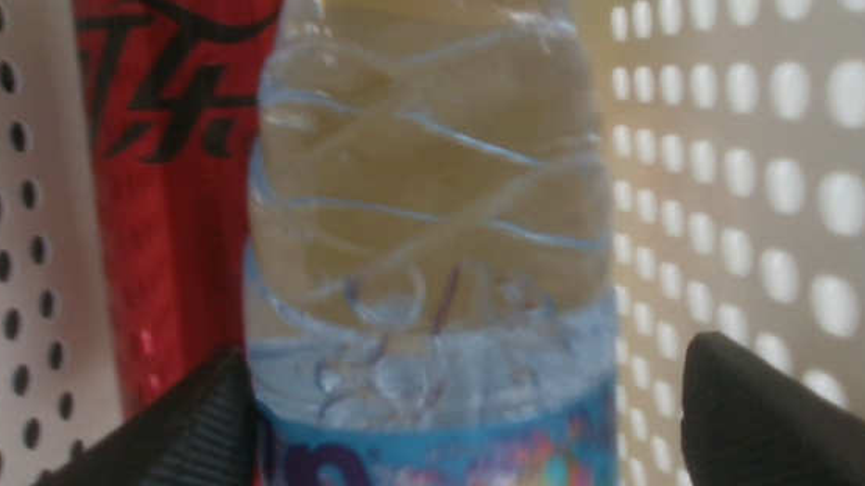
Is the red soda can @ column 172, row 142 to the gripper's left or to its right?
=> left
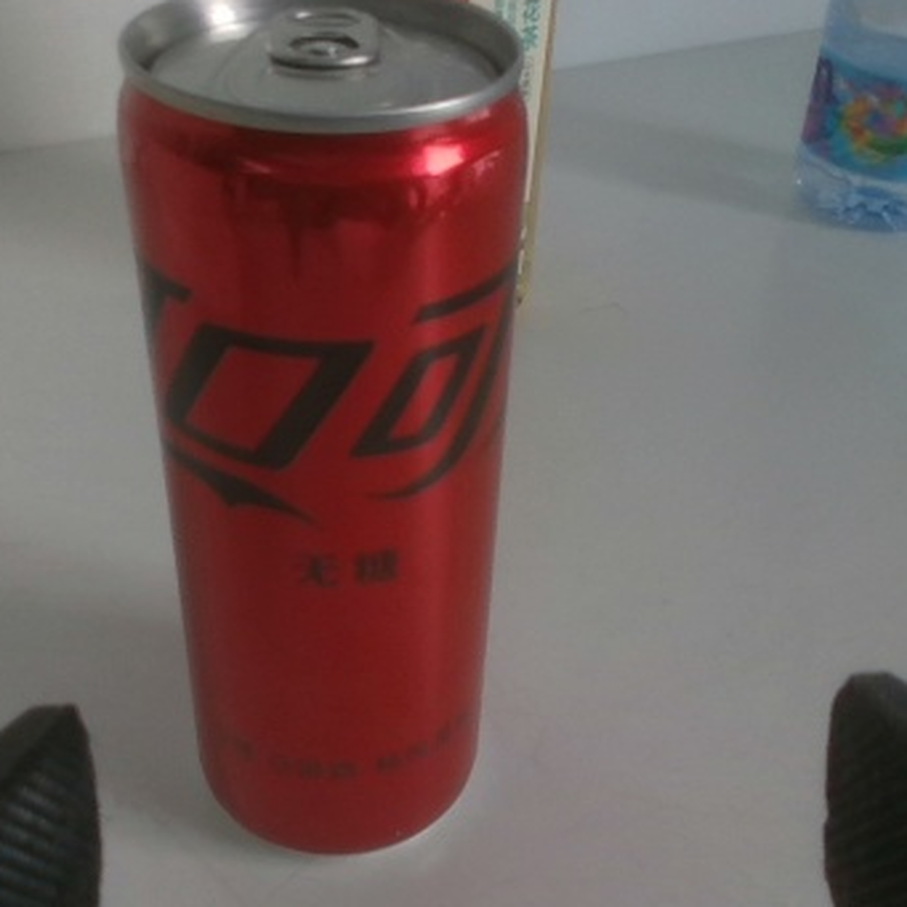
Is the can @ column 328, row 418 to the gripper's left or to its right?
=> left
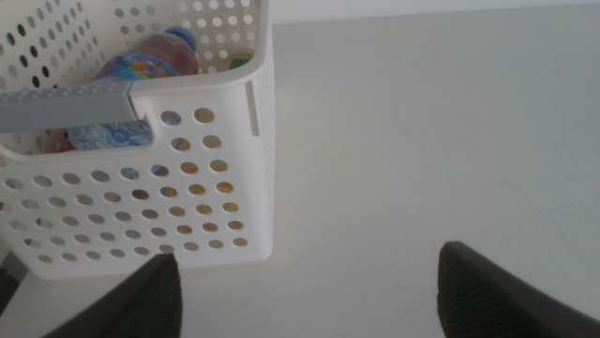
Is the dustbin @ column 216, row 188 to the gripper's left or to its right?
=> left
